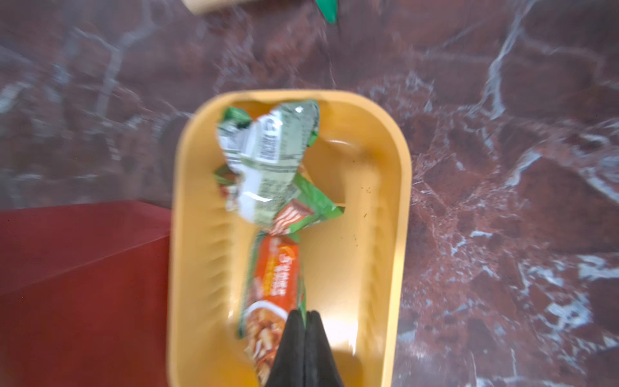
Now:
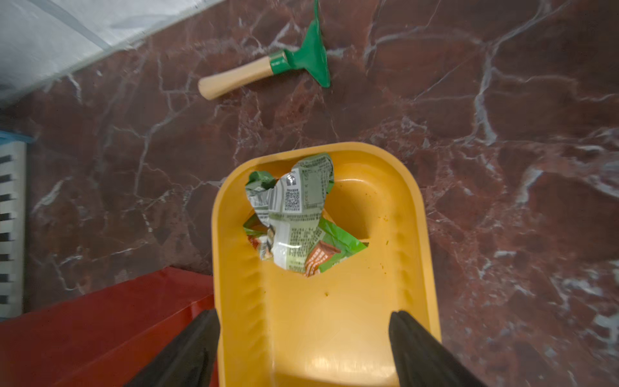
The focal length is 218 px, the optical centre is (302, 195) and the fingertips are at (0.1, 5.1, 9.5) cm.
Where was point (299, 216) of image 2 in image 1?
[273, 167]
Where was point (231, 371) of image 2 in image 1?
[184, 315]
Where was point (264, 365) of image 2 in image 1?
[221, 314]
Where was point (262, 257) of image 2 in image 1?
[230, 207]
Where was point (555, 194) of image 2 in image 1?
[545, 182]
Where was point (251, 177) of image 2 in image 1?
[225, 113]
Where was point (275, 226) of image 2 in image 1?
[245, 173]
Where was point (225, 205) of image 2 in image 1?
[196, 142]
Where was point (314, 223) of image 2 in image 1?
[288, 176]
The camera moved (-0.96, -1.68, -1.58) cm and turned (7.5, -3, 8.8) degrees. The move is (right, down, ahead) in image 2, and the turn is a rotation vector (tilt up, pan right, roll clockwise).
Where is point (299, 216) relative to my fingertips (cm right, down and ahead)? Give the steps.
Same point in image 1: (273, 167)
Lens distortion: small, but non-square pixels can throw off triangulation
Estimated depth ≈ 15.1 cm
Right of the camera = (x - centre x) * depth / focal length = (299 - 302) * 15.1 / 218 = -0.2 cm
Down from the camera = (y - centre y) * depth / focal length = (216 - 195) * 15.1 / 218 = 1.5 cm
Offset = (right, down, depth) - fingertips = (-0.2, 1.5, 15.1) - (0.1, 5.1, 9.5) = (-0.3, -3.6, 5.6) cm
Would the fingertips close on that exact spot? no
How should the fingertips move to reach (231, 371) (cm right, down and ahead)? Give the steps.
Same point in image 1: (184, 315)
Lens distortion: small
Without the rotation = (184, 315) rotated by (-7.5, 3, -8.8) degrees = (211, 369)
Parallax in x = 211 - 231 = -20 px
Pixels from centre = 211 - 302 = -91 px
Depth = (focal length * move right - pixels from centre * move ahead) / parallax = (218 * (-0.96) - (-91) * (-1.58)) / (-20) = (-209.28 - 143.78) / (-20) = -353.06 / (-20) = 17.7 cm
Right of the camera ≈ -5.7 cm
Down from the camera ≈ 13.4 cm
Offset = (right, down, depth) - fingertips = (-5.7, 13.4, 17.7) - (0.1, 5.1, 9.5) = (-5.8, 8.3, 8.2) cm
Would the fingertips close on that exact spot? no
